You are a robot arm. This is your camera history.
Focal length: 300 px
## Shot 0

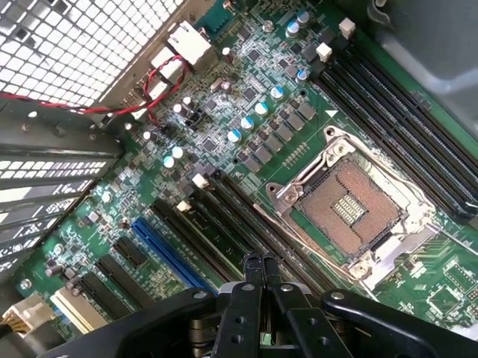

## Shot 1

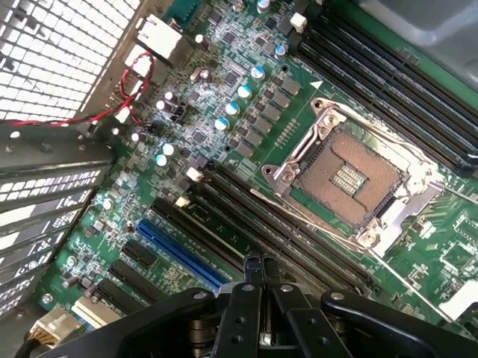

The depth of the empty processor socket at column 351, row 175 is 19.9 centimeters.
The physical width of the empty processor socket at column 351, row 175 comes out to 6.0 centimeters.
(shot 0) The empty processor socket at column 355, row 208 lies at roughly 20.3 centimeters from the camera.
